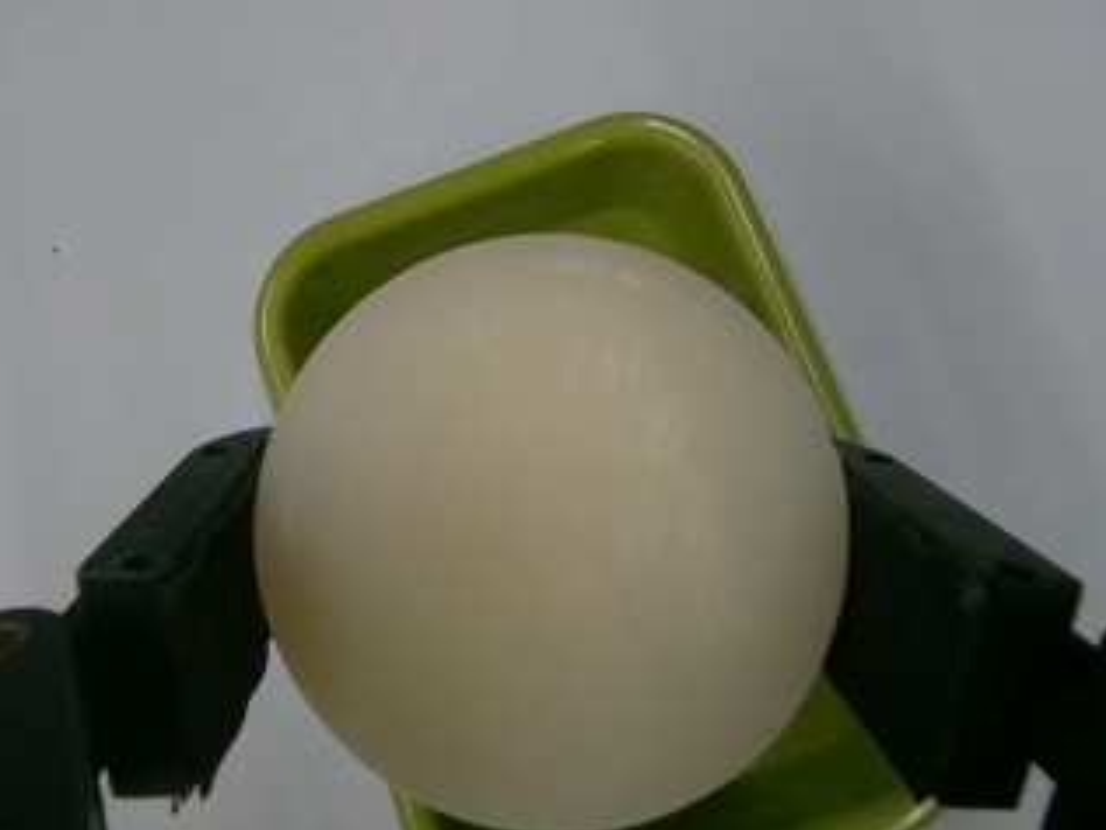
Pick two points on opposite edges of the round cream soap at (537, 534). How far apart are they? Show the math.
Actual size ≈ 5.9 cm
Opposite edges: (257, 534), (845, 534)
Apparent size = 845 − 257 = 588 px
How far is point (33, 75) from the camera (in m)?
0.193
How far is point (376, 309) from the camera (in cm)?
7.8
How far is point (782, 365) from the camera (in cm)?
7.6
